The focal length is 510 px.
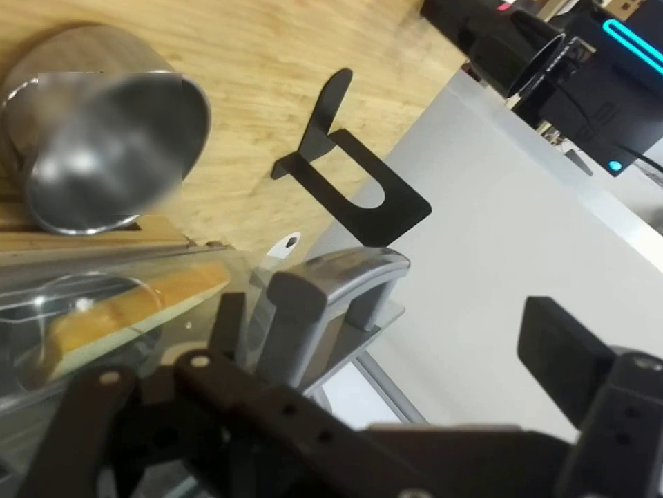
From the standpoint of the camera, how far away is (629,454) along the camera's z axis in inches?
3.28

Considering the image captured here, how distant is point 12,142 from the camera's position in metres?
0.24

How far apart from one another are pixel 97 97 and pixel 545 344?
0.719ft

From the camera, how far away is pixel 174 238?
15.30 inches

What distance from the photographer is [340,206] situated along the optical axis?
55.3 centimetres

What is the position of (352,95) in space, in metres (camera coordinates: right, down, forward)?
(0.023, -0.175, 0.583)

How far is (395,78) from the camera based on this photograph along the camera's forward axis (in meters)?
0.64

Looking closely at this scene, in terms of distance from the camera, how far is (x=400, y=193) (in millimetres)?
587

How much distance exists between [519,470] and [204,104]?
0.26 meters

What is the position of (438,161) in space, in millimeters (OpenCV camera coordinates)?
(225, -186, 1096)

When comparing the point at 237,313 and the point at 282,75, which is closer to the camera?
the point at 237,313

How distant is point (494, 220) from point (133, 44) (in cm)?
91.8

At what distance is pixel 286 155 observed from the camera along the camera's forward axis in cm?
57.2

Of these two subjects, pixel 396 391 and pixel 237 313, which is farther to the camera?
pixel 396 391

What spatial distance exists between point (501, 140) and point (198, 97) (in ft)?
2.85

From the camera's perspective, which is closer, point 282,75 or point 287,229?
point 282,75

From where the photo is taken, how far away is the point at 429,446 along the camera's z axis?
9.2 cm

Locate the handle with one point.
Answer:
(293, 319)
